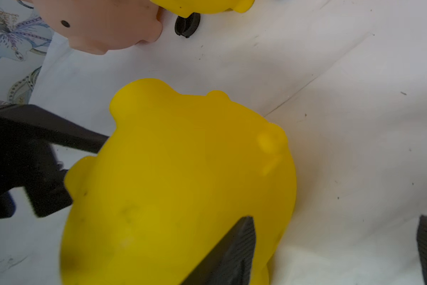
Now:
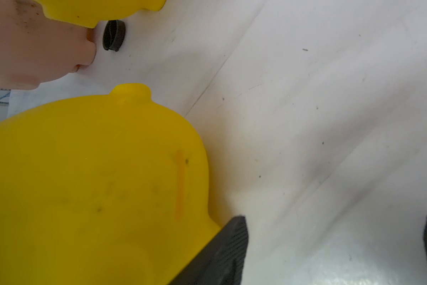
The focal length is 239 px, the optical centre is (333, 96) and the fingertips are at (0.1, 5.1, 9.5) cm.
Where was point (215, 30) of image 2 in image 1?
[304, 48]
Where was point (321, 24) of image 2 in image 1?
[422, 74]
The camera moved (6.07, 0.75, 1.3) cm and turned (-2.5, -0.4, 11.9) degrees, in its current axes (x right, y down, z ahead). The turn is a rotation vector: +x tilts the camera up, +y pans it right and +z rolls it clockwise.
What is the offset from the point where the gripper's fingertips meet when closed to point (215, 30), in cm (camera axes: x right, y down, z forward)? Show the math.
Match in image 1: (304, 48)
Lens distortion: small
Corrected for the turn = (304, 48) rotated by (2.5, 0.4, -11.9) degrees = (295, 44)
Shift in x = 295 - 215 = 80 px
Pixels from centre = 295 - 333 = -38 px
Depth = (focal length * move right - pixels from centre * move ahead) / shift = (239 * 6.07 - (-38) * 1.3) / 80 = (1450.73 - (-49.4)) / 80 = 1500.13 / 80 = 18.8 cm
Right of the camera: about -9.2 cm
Down from the camera: about -4.8 cm
Offset = (right, down, depth) - fingertips = (-9.2, -4.8, 18.8) - (0.1, 5.1, 9.5) = (-9.3, -9.9, 9.3) cm
Between the fingers? no
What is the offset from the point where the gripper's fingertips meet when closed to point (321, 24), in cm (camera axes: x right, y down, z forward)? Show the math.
Match in image 1: (422, 74)
Lens distortion: small
Corrected for the turn = (422, 74) rotated by (2.5, 0.4, -11.9) degrees = (417, 45)
Shift in x = 417 - 321 = 96 px
Pixels from centre = 417 - 333 = 84 px
Depth = (focal length * move right - pixels from centre * move ahead) / shift = (239 * 6.07 - 84 * 1.3) / 96 = (1450.73 - 109.2) / 96 = 1341.53 / 96 = 14.0 cm
Right of the camera: about -0.7 cm
Down from the camera: about -3.9 cm
Offset = (right, down, depth) - fingertips = (-0.7, -3.9, 14.0) - (0.1, 5.1, 9.5) = (-0.8, -9.0, 4.5) cm
Between the fingers? no
